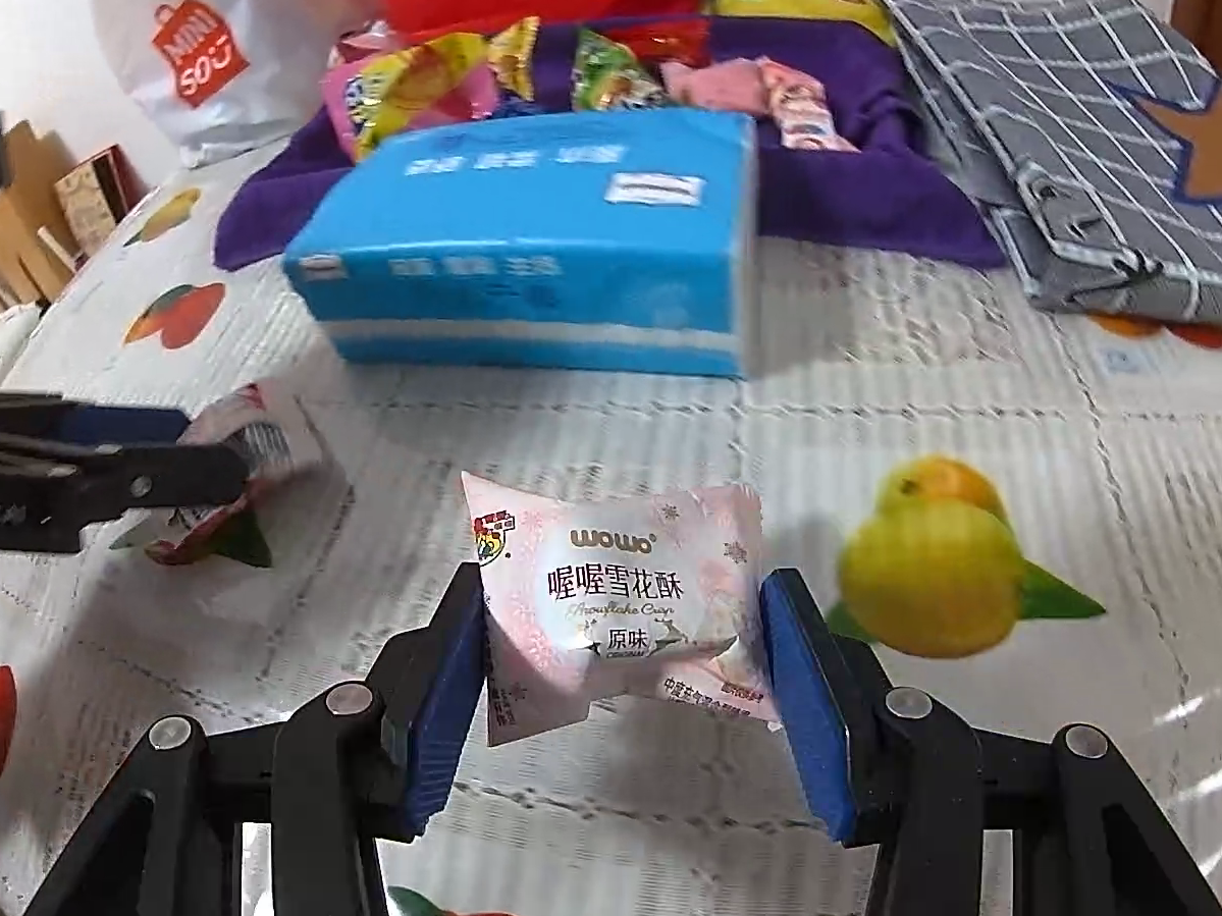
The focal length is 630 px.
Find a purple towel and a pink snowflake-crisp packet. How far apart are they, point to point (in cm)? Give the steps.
Purple towel: pixel (842, 176), depth ≈ 21.8 cm
Pink snowflake-crisp packet: pixel (618, 604), depth ≈ 10.0 cm
Difference across the image ≈ 14.9 cm
Depth difference = 21.8 - 10.0 = 11.8 cm
Distance = √(difference across the image² + depth difference²) = √(14.9² + 11.8²) = 19.0 cm
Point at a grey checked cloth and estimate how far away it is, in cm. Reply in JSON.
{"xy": [1107, 136], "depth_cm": 23.9}
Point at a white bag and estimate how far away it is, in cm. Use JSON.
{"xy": [200, 34], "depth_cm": 34.1}
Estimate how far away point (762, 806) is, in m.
0.117
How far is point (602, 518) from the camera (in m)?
0.110
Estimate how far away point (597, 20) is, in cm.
36.8
